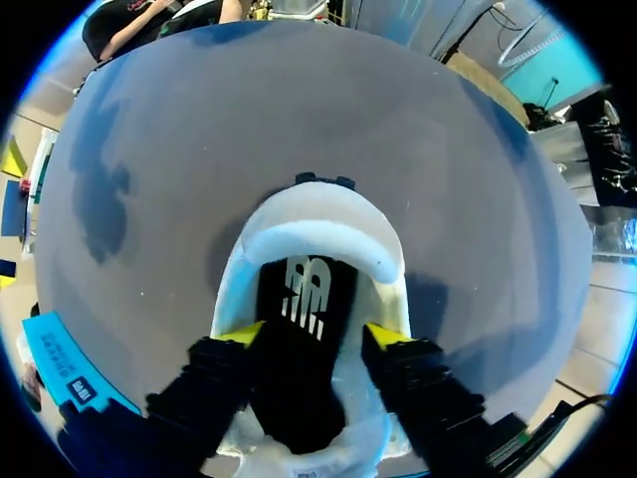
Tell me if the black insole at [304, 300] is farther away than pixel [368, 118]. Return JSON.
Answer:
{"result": false}
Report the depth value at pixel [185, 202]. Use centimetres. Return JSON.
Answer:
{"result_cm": 16.7}
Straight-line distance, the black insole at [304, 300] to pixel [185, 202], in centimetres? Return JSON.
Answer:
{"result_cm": 14.4}
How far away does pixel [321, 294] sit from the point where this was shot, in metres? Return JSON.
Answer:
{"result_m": 0.122}
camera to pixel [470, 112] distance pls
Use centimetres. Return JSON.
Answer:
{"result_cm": 17.0}
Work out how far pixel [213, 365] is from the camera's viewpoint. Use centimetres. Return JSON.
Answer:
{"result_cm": 6.3}
